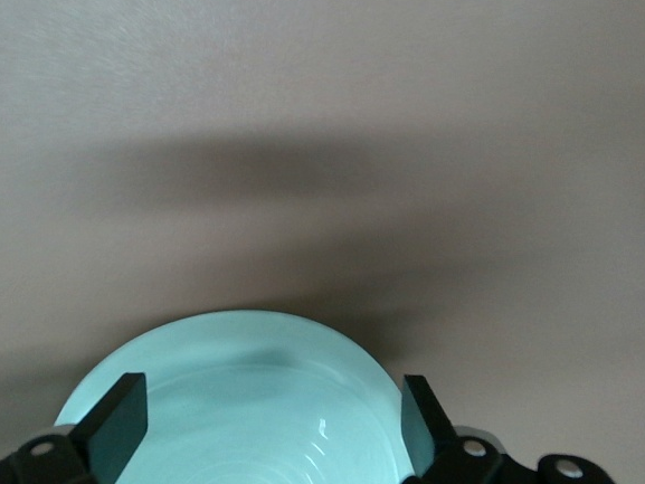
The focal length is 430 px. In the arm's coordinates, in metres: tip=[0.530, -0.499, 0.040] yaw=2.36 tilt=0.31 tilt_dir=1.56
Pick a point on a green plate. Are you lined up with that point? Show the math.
Green plate: pixel (265, 395)
Where the gripper would land: (266, 346)
Error right in the image ≈ -0.002 m
Error up in the image ≈ -0.024 m
Image right, in the arm's axes = (cos(yaw), sin(yaw)) = (cos(2.36), sin(2.36)) = (-0.710, 0.704)
Image up, in the arm's axes = (-sin(yaw), cos(yaw)) = (-0.704, -0.710)
Move = error right · image right + error up · image up = -0.002 · (-0.710, 0.704) + (-0.024) · (-0.704, -0.710) = (0.018, 0.016) m
Target = tip + move = (0.530, -0.499) + (0.018, 0.016) = (0.548, -0.483) m
Distance to move = √(0.018² + 0.016²) = 0.024 m
Lined up (within 0.02 m)? 0.024 ≥ 0.02, so no
